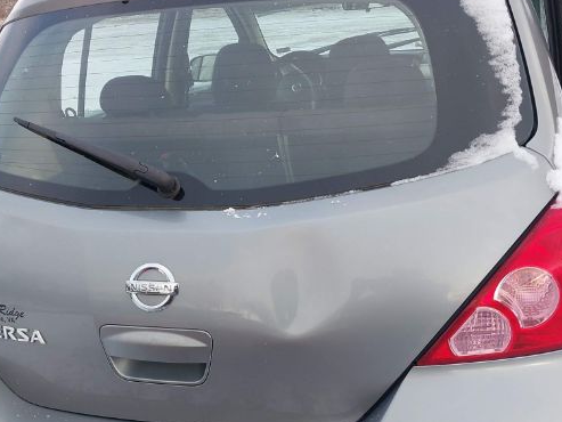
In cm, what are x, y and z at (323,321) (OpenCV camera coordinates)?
(9, 23, 153)

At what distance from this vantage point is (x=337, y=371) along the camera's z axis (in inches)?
60.8

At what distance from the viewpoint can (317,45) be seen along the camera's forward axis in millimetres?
2081

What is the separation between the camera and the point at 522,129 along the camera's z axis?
5.62ft

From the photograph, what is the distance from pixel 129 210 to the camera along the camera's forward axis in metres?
1.70

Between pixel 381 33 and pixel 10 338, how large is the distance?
1.21 m

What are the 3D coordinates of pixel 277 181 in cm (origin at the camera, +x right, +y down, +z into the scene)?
(-1, -6, 167)

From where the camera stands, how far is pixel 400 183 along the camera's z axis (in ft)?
5.29

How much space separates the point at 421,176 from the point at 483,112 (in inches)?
8.8

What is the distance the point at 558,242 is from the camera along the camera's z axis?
1593mm

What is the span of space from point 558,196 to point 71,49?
53.4 inches

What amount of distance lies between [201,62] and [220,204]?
523 mm

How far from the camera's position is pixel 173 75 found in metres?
1.97

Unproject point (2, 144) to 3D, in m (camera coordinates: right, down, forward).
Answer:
(-0.75, -0.18, 1.99)

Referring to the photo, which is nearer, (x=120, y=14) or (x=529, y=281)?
(x=529, y=281)

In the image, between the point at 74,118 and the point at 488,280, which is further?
the point at 74,118

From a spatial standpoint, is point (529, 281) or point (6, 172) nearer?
point (529, 281)

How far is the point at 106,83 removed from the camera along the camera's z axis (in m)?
2.10

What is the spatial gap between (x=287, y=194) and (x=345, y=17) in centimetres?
63

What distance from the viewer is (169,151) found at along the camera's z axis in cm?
179

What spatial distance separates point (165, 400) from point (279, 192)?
0.53m
